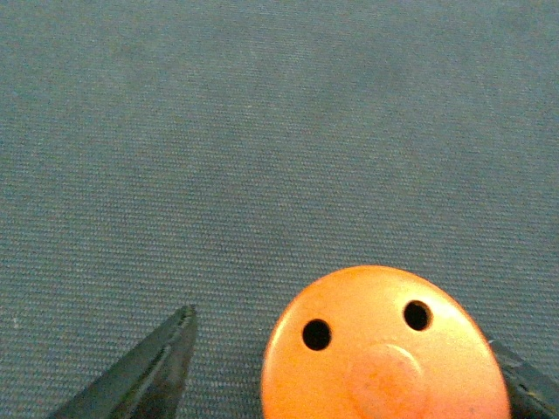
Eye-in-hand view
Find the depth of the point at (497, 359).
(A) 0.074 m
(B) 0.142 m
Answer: A
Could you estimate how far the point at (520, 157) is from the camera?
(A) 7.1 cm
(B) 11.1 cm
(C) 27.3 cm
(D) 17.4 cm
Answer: D
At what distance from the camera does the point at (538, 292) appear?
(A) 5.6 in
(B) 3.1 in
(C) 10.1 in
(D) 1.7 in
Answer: A
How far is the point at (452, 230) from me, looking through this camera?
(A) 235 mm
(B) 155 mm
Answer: B
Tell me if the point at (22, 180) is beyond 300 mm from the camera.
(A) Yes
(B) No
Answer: B
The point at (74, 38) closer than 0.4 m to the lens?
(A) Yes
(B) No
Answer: A
